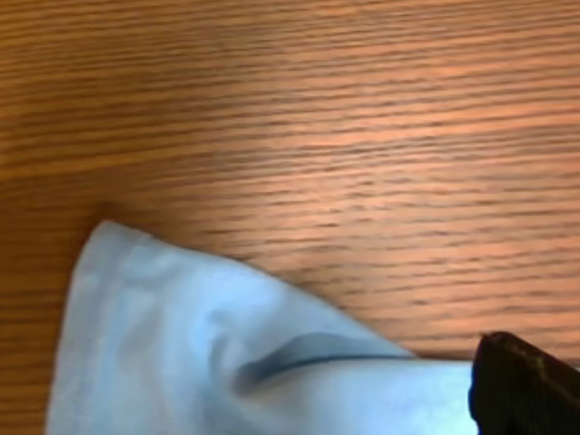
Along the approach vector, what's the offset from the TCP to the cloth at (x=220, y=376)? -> 5.6 cm.
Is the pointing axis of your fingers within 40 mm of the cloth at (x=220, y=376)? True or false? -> False.
